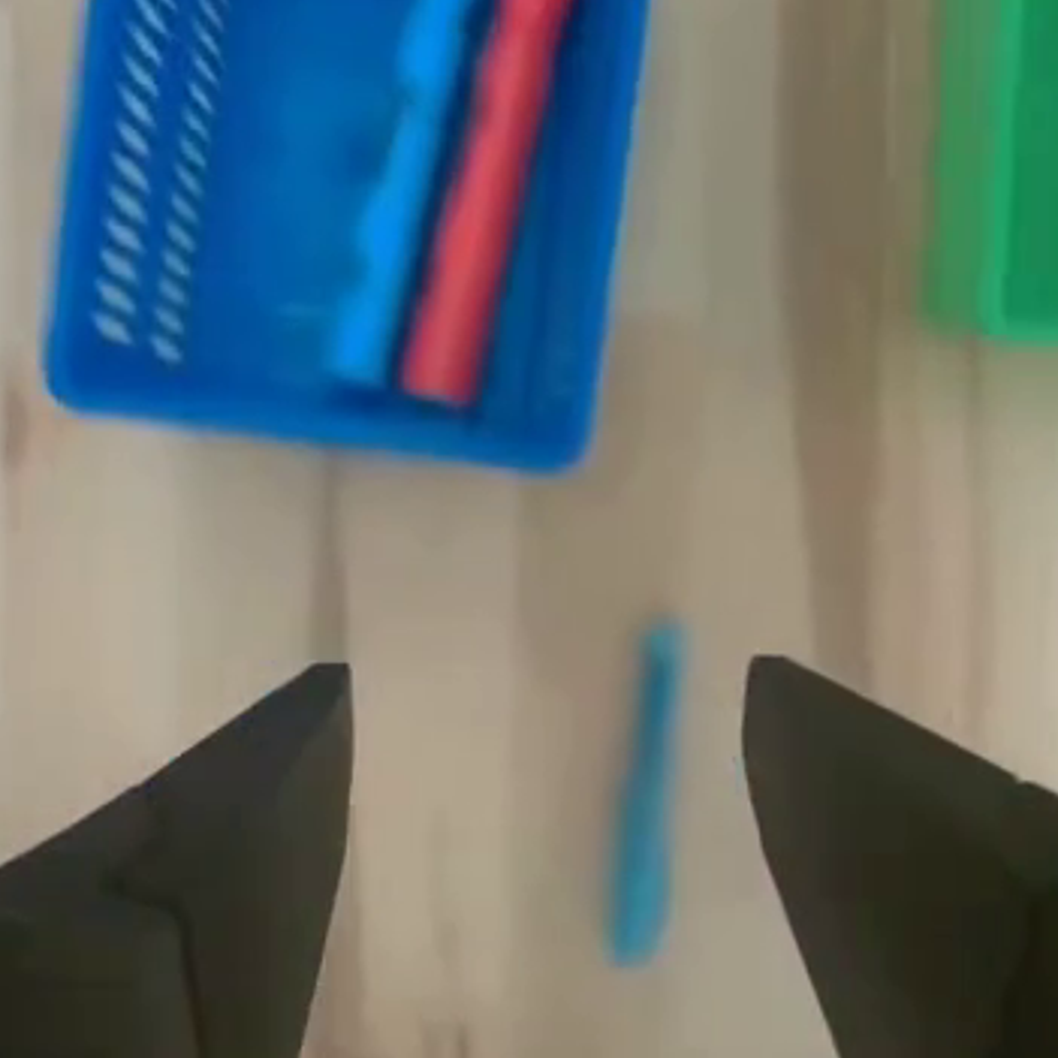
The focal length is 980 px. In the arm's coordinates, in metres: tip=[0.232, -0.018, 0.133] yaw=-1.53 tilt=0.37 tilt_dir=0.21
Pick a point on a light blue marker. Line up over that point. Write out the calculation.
Light blue marker: at (643, 791)
Spot straight below the gripper: (537, 607)
Error right in the picture ≈ 0.027 m
Error up in the picture ≈ -0.048 m
Picture right, in the arm's axes = (cos(yaw), sin(yaw)) = (cos(-1.53), sin(-1.53)) = (0.041, -0.999)
Picture up, in the arm's axes = (-sin(yaw), cos(yaw)) = (0.999, 0.041)
Move = error right × picture right + error up × picture up = 0.027 × (0.041, -0.999) + (-0.048) × (0.999, 0.041) = (-0.047, -0.029) m
Target = tip + move = (0.232, -0.018) + (-0.047, -0.029) = (0.185, -0.047) m
Length of the move = √((-0.047)² + (-0.029)²) = 0.055 m
Lined up to begin with (within 0.02 m)? 0.055 ≥ 0.02, so no
